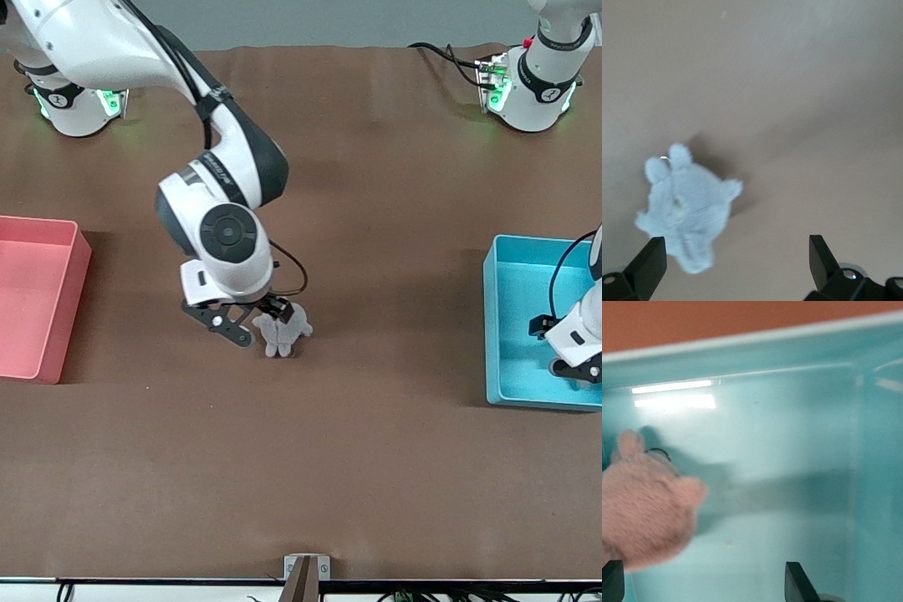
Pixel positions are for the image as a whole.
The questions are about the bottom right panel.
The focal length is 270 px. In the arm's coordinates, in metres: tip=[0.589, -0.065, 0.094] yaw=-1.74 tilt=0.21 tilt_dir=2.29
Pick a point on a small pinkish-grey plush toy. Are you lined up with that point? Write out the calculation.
Small pinkish-grey plush toy: at (639, 513)
Where the gripper would land: (724, 514)
Error right in the image ≈ -0.048 m
Error up in the image ≈ 0.030 m
Image right, in the arm's axes = (cos(yaw), sin(yaw)) = (cos(-1.74), sin(-1.74)) = (-0.168, -0.986)
Image up, in the arm's axes = (-sin(yaw), cos(yaw)) = (0.986, -0.168)
Move = error right × image right + error up × image up = -0.048 × (-0.168, -0.986) + 0.030 × (0.986, -0.168) = (0.038, 0.042) m
New position = tip + move = (0.589, -0.065) + (0.038, 0.042) = (0.627, -0.023) m
Length of the move = √(0.038² + 0.042²) = 0.057 m
Lined up (within 0.02 m)? 0.057 ≥ 0.02, so no
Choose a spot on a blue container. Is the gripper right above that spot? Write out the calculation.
Blue container: at (888, 478)
Where the gripper would land: (724, 514)
Error right in the image ≈ 0.115 m
Error up in the image ≈ 0.051 m
Image right, in the arm's axes = (cos(yaw), sin(yaw)) = (cos(-1.74), sin(-1.74)) = (-0.168, -0.986)
Image up, in the arm's axes = (-sin(yaw), cos(yaw)) = (0.986, -0.168)
Move = error right × image right + error up × image up = 0.115 × (-0.168, -0.986) + 0.051 × (0.986, -0.168) = (0.031, -0.122) m
New position = tip + move = (0.589, -0.065) + (0.031, -0.122) = (0.620, -0.187) m
Length of the move = √(0.031² + (-0.122)²) = 0.126 m
Lined up (within 0.02 m)? 0.126 ≥ 0.02, so no
